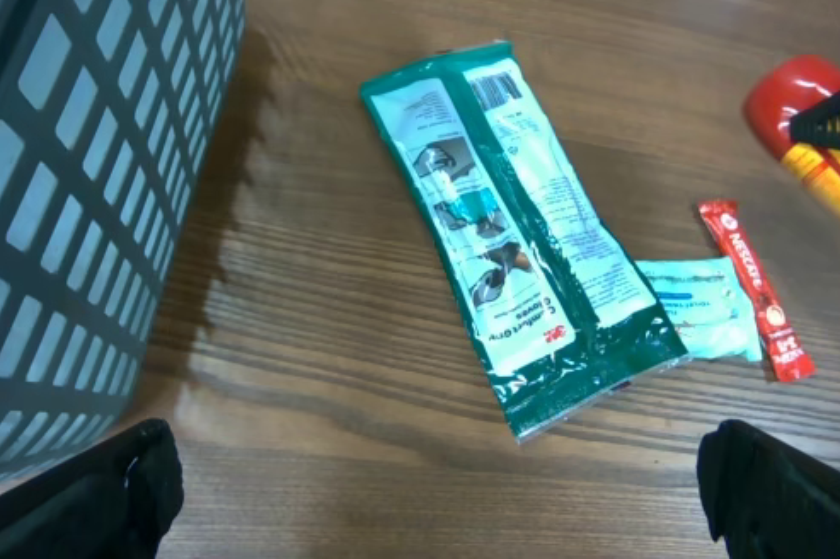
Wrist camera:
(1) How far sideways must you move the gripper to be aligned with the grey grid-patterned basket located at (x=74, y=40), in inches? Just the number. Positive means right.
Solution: -4.9
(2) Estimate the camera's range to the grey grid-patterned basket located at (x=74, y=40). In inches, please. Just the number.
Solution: 7.2
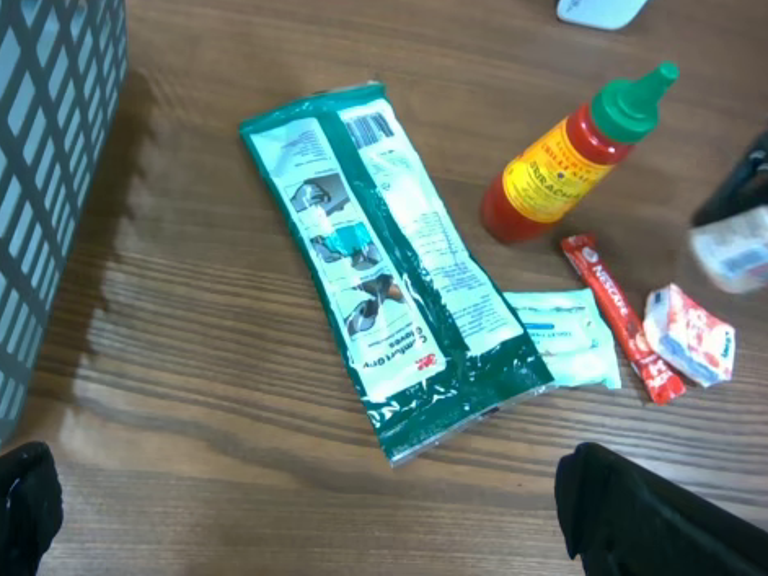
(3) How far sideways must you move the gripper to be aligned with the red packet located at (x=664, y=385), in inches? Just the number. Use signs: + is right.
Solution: 11.1
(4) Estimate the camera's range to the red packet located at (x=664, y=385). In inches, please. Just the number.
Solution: 16.8
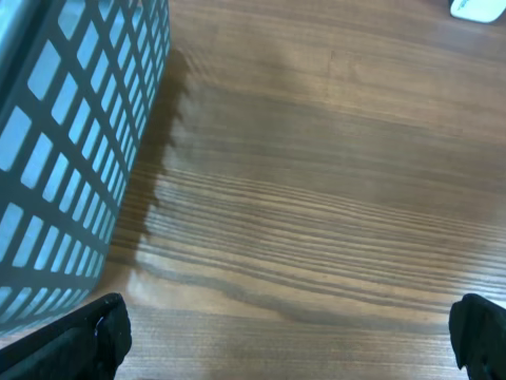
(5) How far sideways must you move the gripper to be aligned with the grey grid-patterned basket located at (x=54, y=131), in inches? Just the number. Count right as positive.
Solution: -5.2
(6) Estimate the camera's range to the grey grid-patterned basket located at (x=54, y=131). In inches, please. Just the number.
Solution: 7.3
